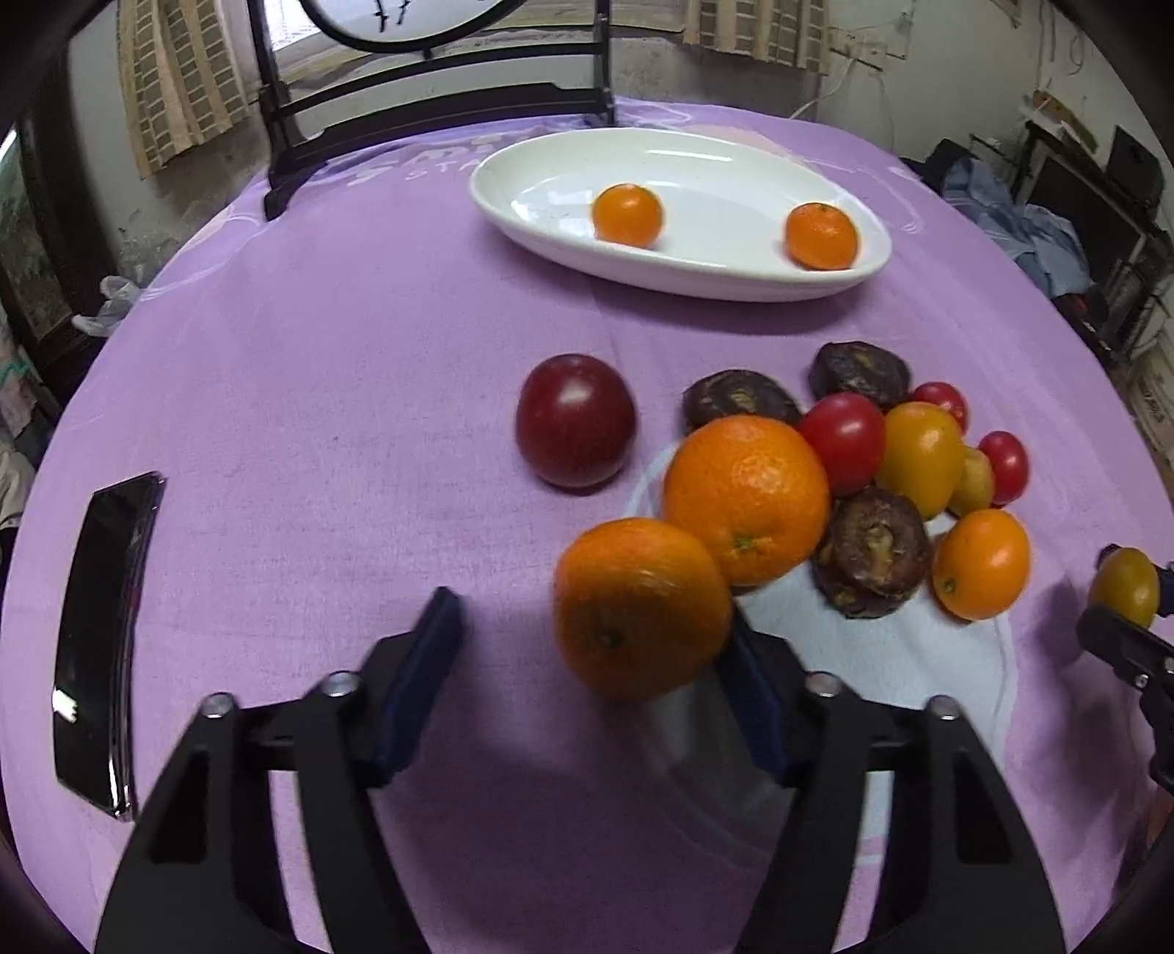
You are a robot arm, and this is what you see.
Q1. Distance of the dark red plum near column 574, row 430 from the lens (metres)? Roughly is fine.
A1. 0.12 m

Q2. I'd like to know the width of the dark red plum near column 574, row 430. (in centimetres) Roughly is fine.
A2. 3 cm

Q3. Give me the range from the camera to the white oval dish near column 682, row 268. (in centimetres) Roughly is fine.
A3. 15 cm

